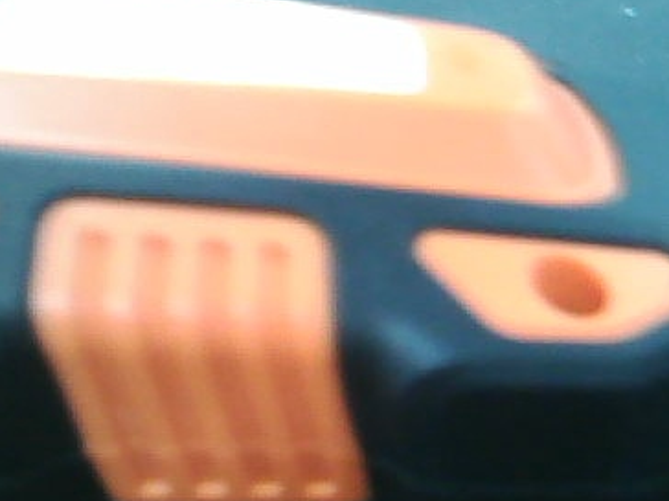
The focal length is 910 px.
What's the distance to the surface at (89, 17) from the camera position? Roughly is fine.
3 in
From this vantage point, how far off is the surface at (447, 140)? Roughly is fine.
3 in
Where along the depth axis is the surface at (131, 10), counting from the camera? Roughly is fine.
3 in
